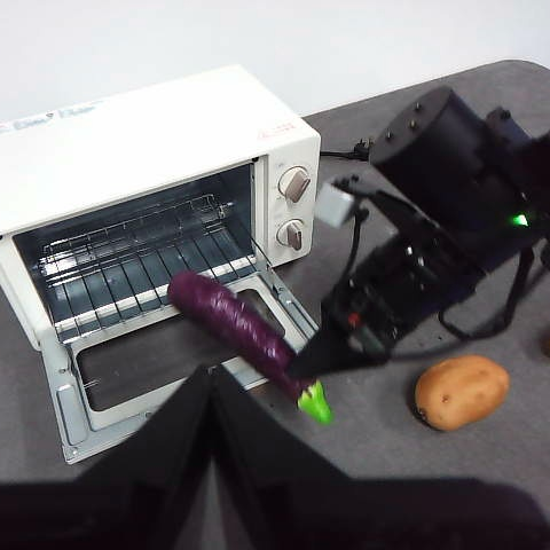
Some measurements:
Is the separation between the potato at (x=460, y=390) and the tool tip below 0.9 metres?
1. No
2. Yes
2
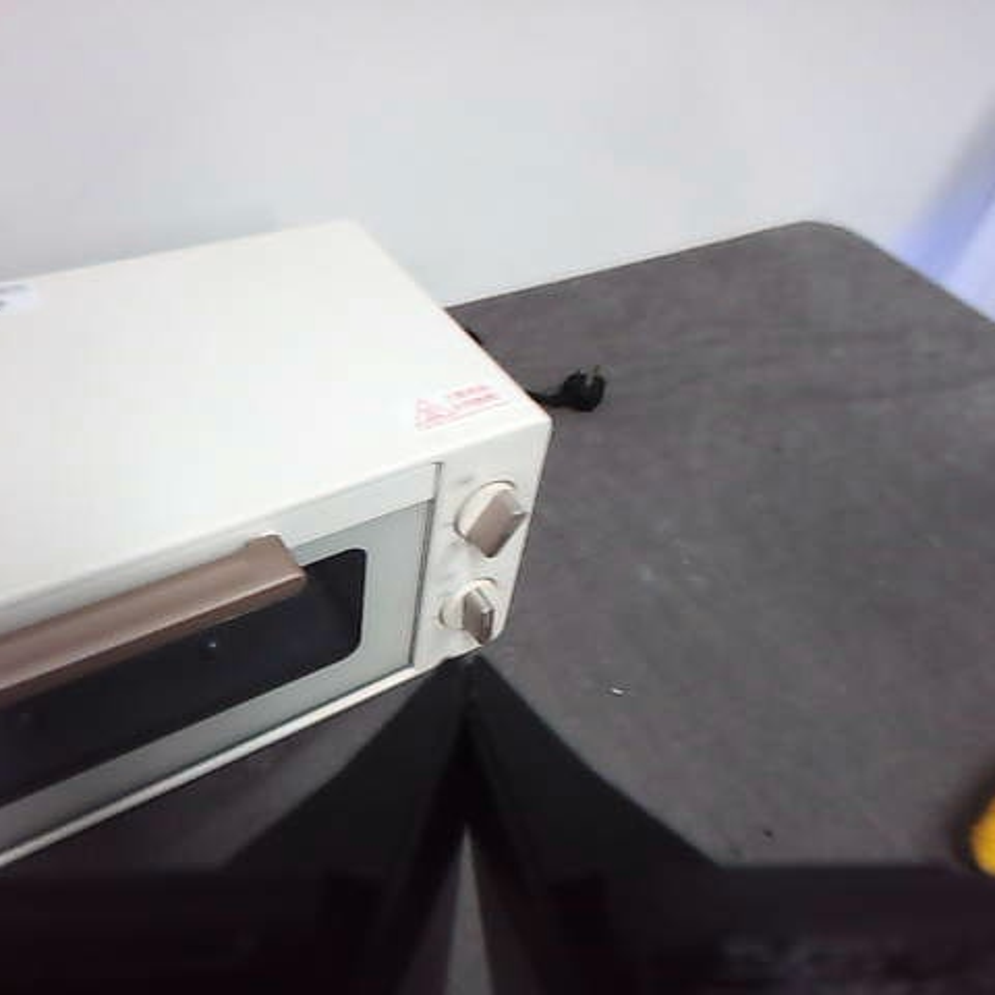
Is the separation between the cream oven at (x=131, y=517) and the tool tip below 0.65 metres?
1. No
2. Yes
2
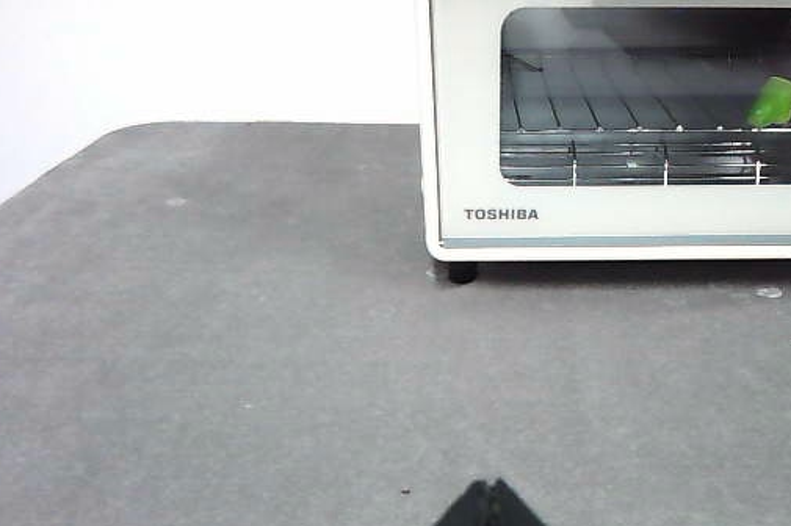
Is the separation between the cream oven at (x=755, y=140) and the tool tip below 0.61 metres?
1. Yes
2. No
1
